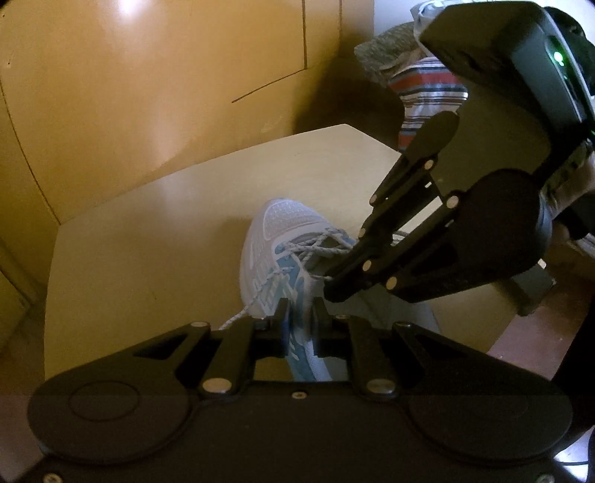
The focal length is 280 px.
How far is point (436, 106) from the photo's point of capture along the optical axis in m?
0.52

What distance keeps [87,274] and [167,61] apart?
37.9cm

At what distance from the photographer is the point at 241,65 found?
0.55 metres

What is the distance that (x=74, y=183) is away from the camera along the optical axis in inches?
13.99

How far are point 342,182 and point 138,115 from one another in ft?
1.20

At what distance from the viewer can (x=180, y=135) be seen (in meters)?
0.48

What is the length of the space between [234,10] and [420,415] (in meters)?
0.69

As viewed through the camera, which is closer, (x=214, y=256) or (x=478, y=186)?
(x=478, y=186)

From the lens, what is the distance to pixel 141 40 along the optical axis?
316 mm

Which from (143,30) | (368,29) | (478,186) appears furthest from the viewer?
(368,29)

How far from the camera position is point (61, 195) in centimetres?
34.9

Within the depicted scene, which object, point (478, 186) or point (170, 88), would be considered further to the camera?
point (170, 88)

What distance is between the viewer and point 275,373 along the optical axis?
0.741ft

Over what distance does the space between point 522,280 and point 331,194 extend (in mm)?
293

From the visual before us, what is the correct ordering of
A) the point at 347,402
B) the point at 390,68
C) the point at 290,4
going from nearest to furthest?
the point at 347,402
the point at 290,4
the point at 390,68

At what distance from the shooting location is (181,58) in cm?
40.3

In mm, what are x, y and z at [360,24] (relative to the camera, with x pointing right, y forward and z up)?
(326, 1104, 1144)

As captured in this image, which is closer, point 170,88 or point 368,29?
point 170,88

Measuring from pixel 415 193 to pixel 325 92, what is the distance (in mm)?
994

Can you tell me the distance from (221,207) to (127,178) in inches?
8.27

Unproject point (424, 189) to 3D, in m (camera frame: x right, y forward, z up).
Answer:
(0.070, 0.145, 0.031)

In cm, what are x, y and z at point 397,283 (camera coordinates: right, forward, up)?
(4.4, 11.9, -1.8)
